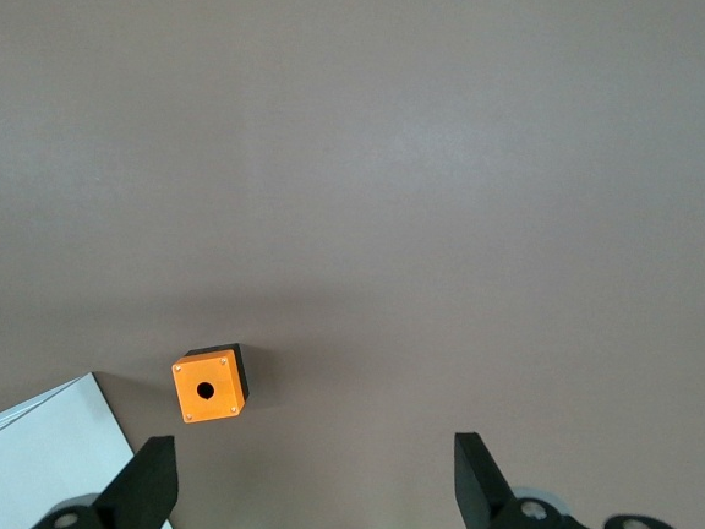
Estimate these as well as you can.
**What is the depth value of the point at x=186, y=505?**
Maybe 67.0 centimeters.

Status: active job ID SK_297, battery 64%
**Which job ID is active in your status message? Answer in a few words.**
SK_297

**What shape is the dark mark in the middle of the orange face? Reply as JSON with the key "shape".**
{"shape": "round"}

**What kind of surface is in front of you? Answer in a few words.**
A plain, smooth greyish surface

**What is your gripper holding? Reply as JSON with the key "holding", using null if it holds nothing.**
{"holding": null}

**Between the point at x=44, y=413 and the orange cube at x=209, y=387, how far is it?**
Close to 18.2 centimeters.

